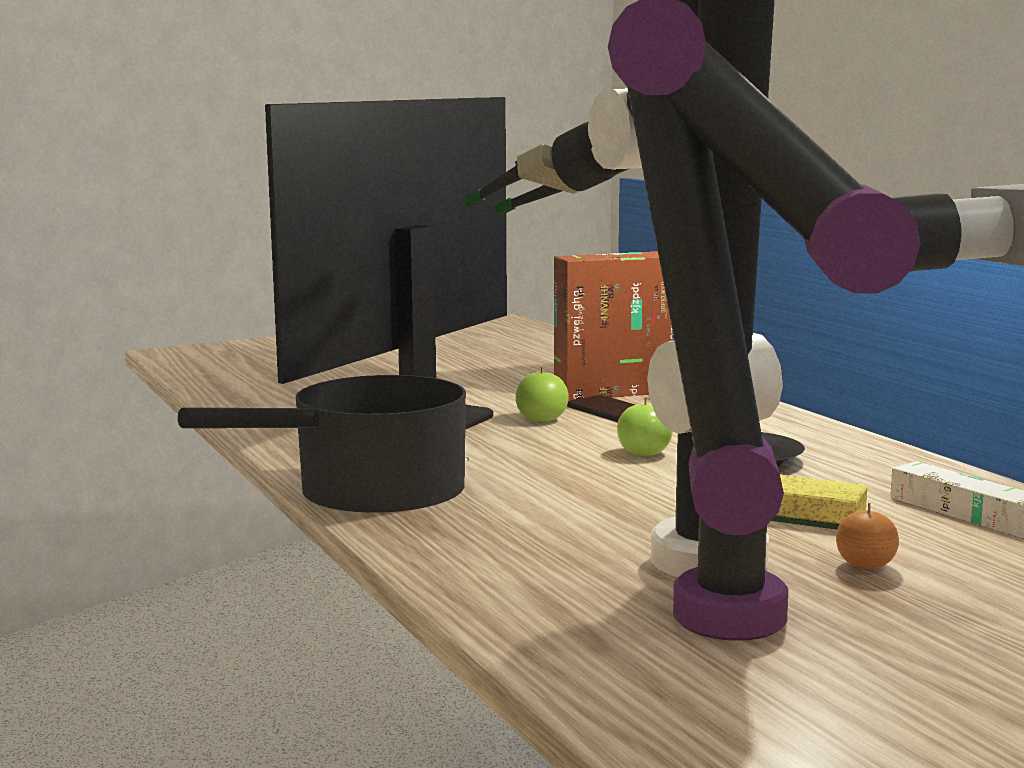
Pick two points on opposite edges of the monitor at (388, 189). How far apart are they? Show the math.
Physical span ≈ 33.1 cm
Edges: (385, 101), (395, 349)
Span in the image = √((395 − 385)² + (349 − 101)²) = 248 px
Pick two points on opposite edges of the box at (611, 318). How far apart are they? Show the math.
Physical span ≈ 21.7 cm
Edges: (609, 254), (615, 396)
Span in the image = √((615 − 609)² + (396 − 254)²) = 142 px
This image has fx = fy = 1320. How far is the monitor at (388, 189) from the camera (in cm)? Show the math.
Depth = focal length × physical span ÷ span in the image = 1320 × 33.1 ÷ 248 = 176.2 cm
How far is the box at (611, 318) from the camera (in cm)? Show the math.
Depth = focal length × physical span ÷ span in the image = 1320 × 21.7 ÷ 142 = 201.7 cm
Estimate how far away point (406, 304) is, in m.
1.795
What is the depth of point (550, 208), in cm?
486.9
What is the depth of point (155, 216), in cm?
364.7
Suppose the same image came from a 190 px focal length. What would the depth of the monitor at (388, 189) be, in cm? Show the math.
Depth = focal length × physical span ÷ span in the image = 190 × 33.1 ÷ 248 = 25.4 cm
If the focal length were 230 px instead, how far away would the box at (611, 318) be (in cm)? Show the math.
Depth = focal length × physical span ÷ span in the image = 230 × 21.7 ÷ 142 = 35.1 cm
